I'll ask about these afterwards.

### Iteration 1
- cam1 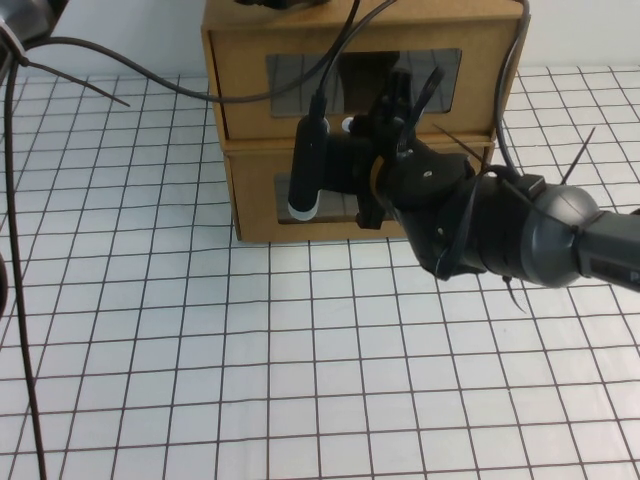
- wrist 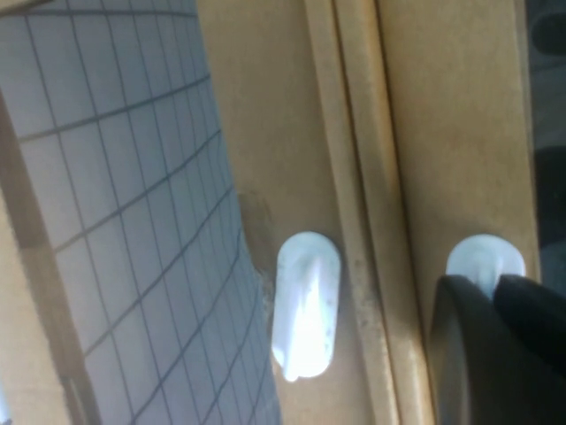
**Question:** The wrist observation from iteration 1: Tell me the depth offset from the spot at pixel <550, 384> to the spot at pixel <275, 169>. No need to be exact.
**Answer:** It's 0.05m deeper.

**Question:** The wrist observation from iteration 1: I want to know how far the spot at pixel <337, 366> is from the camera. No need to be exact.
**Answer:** Its depth is about 0.14m.


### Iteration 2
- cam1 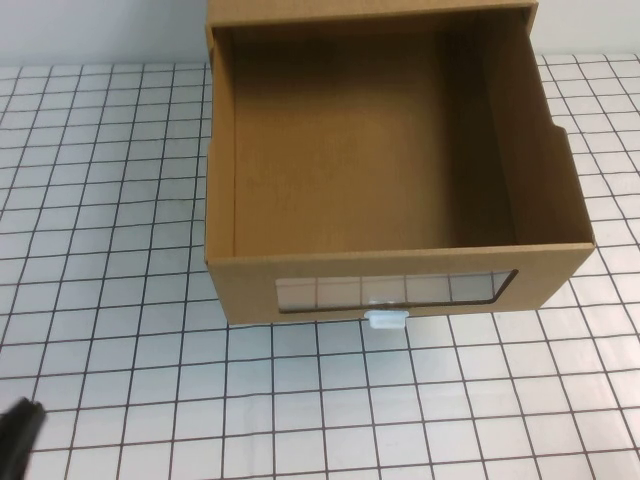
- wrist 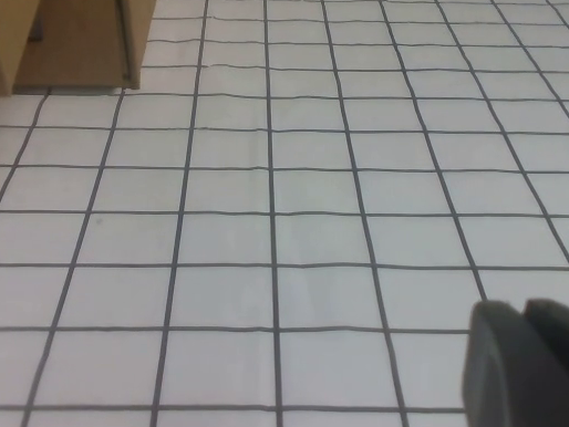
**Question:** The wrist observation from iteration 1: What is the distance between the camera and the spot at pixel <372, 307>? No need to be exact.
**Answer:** That's 0.13m.

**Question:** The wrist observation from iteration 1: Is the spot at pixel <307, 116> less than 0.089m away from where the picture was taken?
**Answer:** no

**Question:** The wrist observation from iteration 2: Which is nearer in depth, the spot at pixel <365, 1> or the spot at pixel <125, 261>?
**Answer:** That would be the spot at pixel <125, 261>.

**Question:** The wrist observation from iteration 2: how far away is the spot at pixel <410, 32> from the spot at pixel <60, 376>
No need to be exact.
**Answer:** It's about 0.37m.

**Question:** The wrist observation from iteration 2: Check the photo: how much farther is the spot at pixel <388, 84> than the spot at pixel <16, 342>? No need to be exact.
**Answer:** The spot at pixel <388, 84> is farther by 0.18m.

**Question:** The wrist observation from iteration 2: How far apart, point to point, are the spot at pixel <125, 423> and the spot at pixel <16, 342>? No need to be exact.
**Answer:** Approximately 0.06m.

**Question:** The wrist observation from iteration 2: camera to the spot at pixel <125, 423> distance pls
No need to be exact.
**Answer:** 0.25m.

